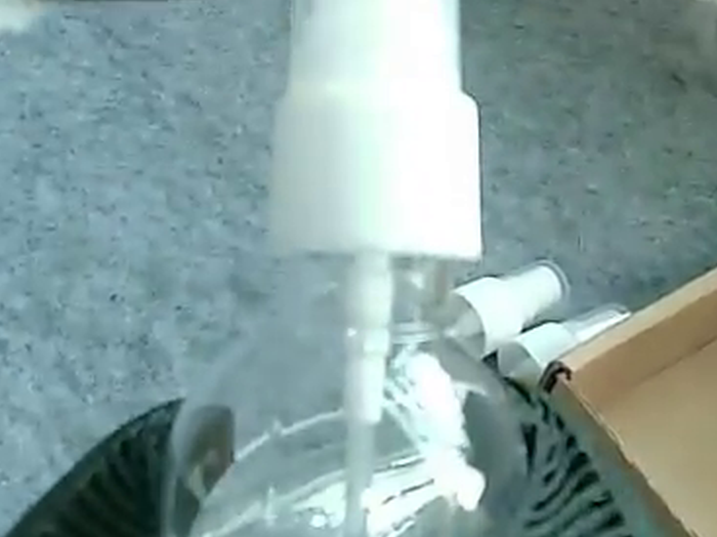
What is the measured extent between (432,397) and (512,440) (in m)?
0.012

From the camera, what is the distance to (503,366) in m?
0.262

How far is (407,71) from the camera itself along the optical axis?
8.9 centimetres

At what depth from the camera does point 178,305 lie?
26.4cm

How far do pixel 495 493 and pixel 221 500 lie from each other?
0.028 metres

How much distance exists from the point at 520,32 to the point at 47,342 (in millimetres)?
259

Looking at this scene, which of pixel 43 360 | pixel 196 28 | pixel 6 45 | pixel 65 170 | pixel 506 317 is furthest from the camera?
pixel 196 28

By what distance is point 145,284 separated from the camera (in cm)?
26.7

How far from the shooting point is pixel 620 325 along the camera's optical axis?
23.5 centimetres

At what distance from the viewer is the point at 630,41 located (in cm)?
41.5

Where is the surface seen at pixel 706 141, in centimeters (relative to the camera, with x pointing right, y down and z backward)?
(14.9, -5.4, -37.3)

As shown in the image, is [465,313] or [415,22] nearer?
[415,22]

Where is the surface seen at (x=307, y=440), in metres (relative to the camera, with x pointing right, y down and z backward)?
(-0.005, 0.018, -0.091)

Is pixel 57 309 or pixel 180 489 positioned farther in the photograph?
pixel 57 309

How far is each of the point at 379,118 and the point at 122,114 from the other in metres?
0.246

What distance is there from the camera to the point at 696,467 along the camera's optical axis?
25.9cm

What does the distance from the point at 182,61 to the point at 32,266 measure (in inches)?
4.54

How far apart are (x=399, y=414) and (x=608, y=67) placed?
342 millimetres

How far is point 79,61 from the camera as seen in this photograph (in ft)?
1.083

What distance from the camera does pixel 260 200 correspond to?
0.300 meters

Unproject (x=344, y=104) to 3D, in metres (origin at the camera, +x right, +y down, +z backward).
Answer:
(-0.001, -0.017, -0.089)

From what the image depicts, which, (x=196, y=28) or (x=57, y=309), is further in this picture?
(x=196, y=28)

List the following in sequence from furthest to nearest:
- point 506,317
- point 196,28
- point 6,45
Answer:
point 196,28 → point 6,45 → point 506,317
